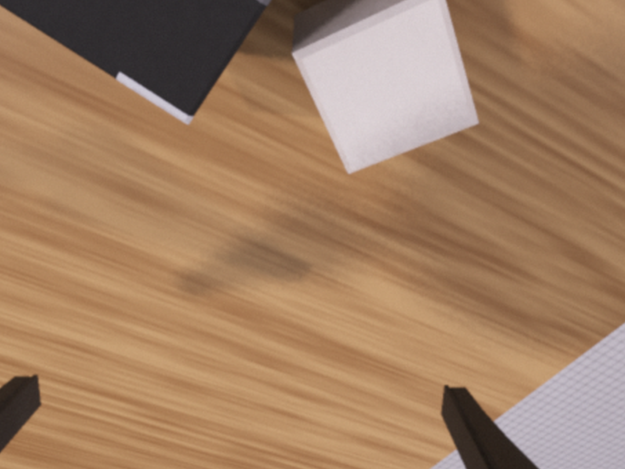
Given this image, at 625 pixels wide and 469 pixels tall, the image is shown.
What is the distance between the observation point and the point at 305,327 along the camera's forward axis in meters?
0.151

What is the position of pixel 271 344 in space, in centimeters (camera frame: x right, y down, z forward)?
(-1.2, 3.3, 15.5)

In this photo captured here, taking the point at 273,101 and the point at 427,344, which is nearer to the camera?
the point at 273,101

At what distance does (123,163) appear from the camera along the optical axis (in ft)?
0.387

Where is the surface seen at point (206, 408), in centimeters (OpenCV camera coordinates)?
(-3.6, 5.9, 17.5)

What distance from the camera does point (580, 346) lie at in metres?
0.157

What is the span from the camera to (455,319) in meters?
0.149

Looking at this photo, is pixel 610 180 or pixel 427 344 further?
pixel 427 344

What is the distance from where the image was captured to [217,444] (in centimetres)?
18.8

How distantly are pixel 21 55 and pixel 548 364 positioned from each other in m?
0.162

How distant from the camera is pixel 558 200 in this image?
12.5cm

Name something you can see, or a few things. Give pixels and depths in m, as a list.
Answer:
- block (384, 69): 0.082 m

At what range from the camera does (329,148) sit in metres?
0.116

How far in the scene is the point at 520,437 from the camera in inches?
72.39

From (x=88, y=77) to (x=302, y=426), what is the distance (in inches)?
5.17

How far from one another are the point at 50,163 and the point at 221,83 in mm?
45

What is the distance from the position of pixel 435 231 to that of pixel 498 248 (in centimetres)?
1.8
